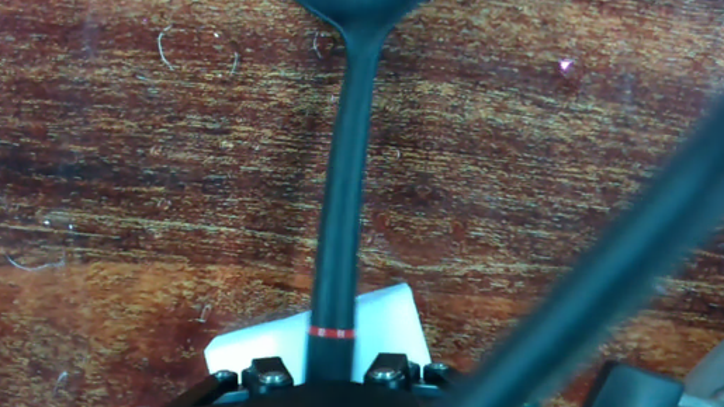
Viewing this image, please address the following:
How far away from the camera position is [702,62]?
0.33 metres

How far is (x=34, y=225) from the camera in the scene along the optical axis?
0.32 meters

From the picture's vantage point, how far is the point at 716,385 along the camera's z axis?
10.40 inches

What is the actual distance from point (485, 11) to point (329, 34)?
0.260 feet

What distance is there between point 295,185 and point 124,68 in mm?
105

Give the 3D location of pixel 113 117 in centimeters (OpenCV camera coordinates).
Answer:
(-12.6, -4.4, 31.7)

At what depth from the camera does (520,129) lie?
325mm

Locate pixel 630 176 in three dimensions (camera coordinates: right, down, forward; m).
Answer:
(0.135, -0.014, 0.328)

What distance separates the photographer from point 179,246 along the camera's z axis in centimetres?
32.0

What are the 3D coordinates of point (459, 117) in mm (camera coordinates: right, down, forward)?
(49, -44, 324)

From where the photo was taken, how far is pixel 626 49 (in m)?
0.33

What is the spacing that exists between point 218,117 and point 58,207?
9.3cm

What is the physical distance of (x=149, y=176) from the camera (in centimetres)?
31.8

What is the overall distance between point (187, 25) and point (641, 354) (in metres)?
0.28

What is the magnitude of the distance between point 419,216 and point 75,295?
0.589 ft

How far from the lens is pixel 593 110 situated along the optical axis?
0.33 m

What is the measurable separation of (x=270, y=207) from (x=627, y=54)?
195 mm

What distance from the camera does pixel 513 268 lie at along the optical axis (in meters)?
0.33
